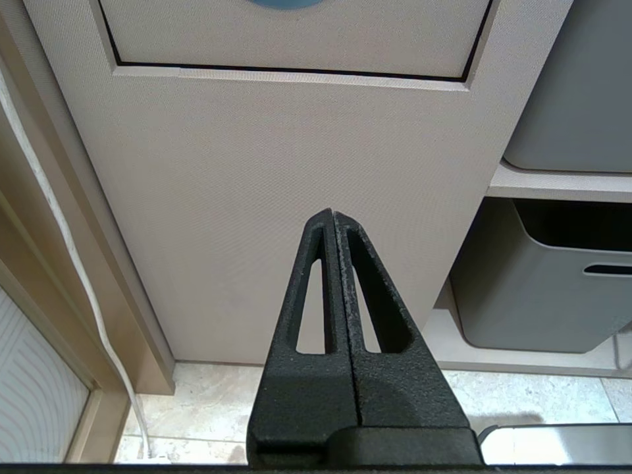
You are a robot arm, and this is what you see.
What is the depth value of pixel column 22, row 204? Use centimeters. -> 40.5
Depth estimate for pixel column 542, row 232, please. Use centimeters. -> 88.0
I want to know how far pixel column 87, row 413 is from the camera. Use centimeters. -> 61.9
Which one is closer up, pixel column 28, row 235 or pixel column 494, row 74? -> pixel column 494, row 74
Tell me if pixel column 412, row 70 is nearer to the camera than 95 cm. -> Yep.
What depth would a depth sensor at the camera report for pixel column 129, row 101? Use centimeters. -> 37.9
